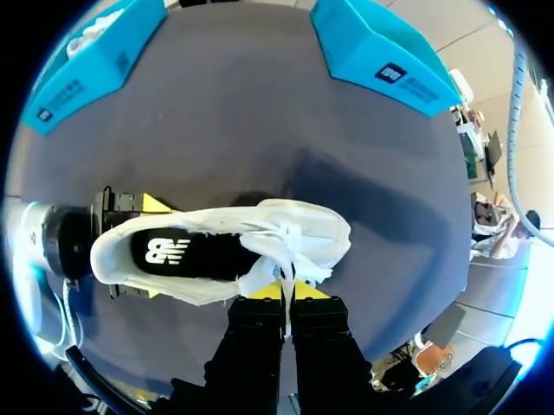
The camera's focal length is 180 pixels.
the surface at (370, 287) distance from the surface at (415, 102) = 45.5 centimetres
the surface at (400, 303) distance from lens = 31.8 centimetres
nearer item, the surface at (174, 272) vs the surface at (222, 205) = the surface at (174, 272)
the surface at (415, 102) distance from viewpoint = 31.8 centimetres
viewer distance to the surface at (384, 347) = 31.1 centimetres
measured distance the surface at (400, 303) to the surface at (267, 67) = 54.8 centimetres
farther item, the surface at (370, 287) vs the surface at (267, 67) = the surface at (370, 287)
